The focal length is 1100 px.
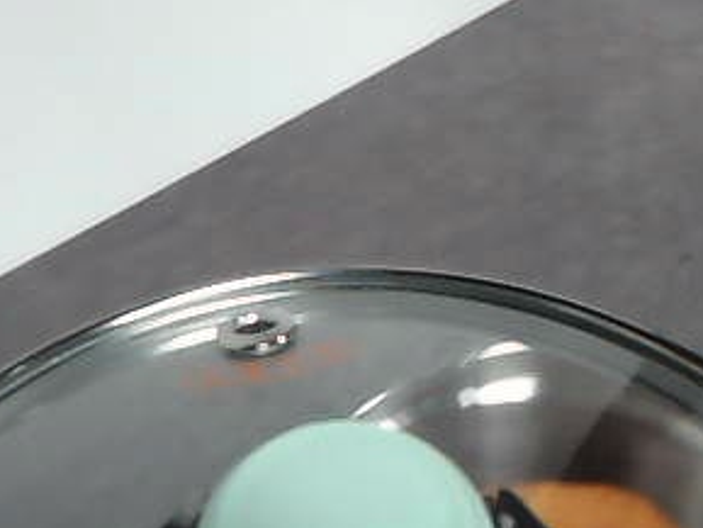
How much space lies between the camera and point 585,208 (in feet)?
2.26

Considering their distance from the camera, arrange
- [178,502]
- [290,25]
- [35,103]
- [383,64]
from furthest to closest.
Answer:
[383,64] > [290,25] > [35,103] > [178,502]

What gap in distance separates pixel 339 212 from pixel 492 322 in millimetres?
512

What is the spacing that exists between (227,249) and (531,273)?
0.18 metres

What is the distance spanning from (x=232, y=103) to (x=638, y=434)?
59.6 centimetres

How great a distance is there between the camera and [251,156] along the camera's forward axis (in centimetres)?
75.1

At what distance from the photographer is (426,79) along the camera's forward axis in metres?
0.82

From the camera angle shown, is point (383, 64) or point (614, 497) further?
point (383, 64)

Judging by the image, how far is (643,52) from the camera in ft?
2.72

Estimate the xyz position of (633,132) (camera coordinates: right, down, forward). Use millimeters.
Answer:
(191, -89, 749)

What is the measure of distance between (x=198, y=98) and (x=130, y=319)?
1.808ft

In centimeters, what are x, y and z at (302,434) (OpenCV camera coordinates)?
(-0.5, 1.8, 11.4)

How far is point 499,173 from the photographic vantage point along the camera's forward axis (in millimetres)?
719

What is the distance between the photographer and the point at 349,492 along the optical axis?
108mm

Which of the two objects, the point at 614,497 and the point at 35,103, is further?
the point at 35,103

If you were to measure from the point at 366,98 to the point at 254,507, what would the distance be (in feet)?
2.33

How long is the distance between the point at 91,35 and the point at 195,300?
1.612 ft

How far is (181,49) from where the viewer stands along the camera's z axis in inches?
27.26

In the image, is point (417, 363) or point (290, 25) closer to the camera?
point (417, 363)

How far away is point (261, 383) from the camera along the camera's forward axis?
0.18 meters

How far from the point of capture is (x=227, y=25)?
0.71m

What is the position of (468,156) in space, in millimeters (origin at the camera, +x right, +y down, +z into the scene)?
(78, -71, 736)

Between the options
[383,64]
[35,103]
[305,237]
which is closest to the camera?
[35,103]
